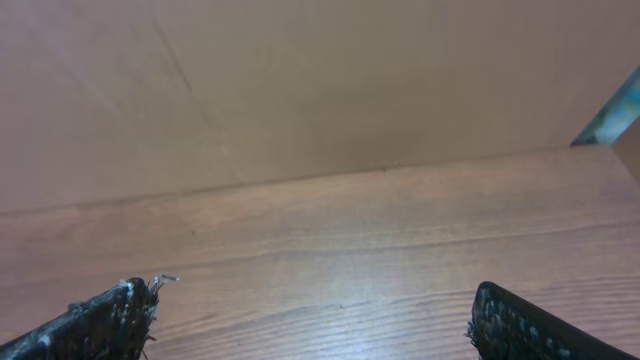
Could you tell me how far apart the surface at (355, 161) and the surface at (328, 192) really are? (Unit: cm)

Around 8.2 centimeters

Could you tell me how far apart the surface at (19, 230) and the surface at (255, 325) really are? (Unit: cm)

Around 59.7 centimeters

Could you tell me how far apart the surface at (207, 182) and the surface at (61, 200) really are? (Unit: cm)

Around 34.0 centimeters

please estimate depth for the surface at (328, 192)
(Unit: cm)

Around 65.3 centimeters

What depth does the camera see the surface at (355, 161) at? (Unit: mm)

Around 646 millimeters

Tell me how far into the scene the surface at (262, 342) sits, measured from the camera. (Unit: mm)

Around 512 millimeters

